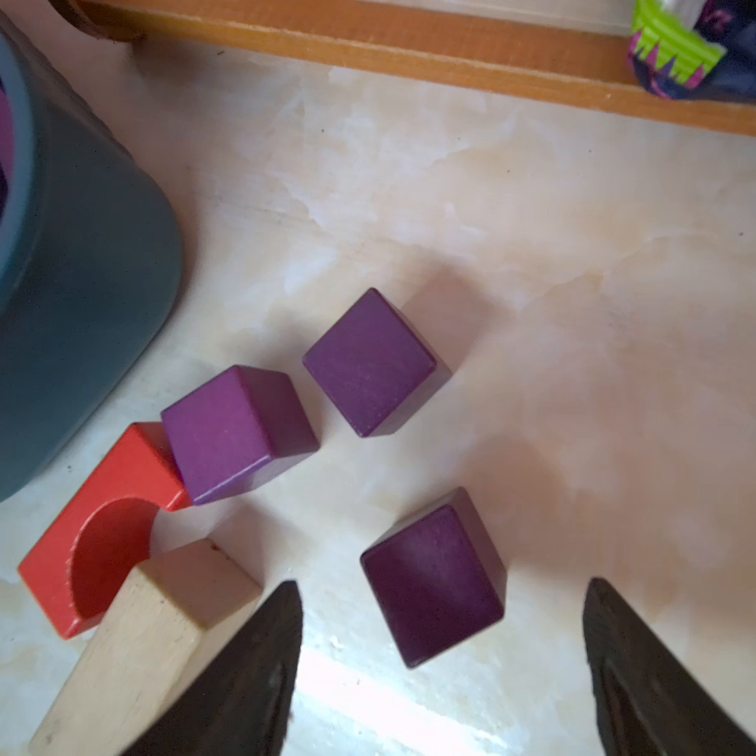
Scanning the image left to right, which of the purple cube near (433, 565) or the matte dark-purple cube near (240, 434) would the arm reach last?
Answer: The purple cube
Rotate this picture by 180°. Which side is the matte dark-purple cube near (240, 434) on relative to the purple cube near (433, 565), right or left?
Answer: Right
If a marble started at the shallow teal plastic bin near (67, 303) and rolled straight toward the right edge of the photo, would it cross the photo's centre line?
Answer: Yes
